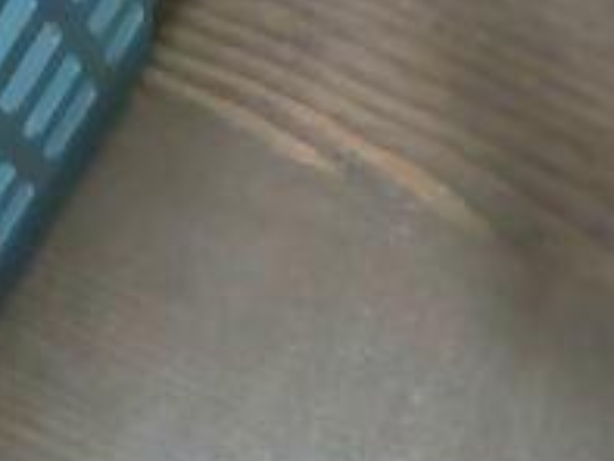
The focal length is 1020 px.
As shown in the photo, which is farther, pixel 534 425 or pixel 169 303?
pixel 169 303

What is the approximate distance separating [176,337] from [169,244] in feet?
0.112

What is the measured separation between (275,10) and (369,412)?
0.525 ft

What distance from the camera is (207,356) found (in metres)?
0.376

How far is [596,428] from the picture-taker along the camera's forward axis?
1.147 feet

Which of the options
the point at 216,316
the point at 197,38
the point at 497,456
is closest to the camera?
the point at 497,456

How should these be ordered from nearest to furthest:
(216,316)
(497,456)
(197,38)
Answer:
(497,456), (216,316), (197,38)

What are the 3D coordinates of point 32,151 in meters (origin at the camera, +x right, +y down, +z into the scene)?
(-0.079, -0.024, 0.333)

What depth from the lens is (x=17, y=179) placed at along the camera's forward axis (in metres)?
0.331

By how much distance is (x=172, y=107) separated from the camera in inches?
15.88

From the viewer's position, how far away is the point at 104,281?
1.275 ft

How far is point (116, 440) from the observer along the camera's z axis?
1.225 ft

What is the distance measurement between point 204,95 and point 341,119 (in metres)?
0.052

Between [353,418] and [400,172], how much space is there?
0.092m

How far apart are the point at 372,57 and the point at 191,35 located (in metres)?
0.069

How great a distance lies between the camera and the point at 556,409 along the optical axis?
35.4 cm

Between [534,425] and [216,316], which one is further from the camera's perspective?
[216,316]

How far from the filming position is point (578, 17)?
392mm

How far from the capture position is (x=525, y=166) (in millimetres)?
379

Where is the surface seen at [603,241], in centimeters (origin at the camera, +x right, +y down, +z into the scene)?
(11.0, 0.4, 36.7)

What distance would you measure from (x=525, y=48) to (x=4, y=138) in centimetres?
19.1

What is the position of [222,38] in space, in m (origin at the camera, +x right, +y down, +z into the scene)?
(-0.030, -0.074, 0.409)

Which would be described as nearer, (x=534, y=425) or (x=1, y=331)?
(x=534, y=425)
